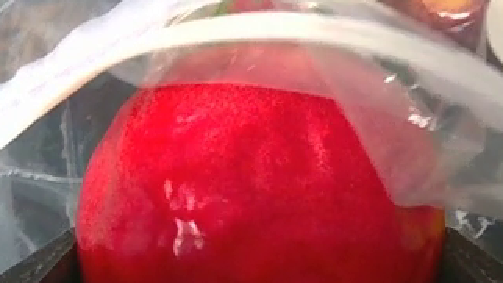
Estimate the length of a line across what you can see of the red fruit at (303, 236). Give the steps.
Physical size ≈ 6.6 cm
Opposite edges: (77, 236), (442, 236)
Size in pixels = 442 − 77 = 365 px
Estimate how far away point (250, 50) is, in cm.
11.2
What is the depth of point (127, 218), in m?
0.112
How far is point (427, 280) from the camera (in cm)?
12.2
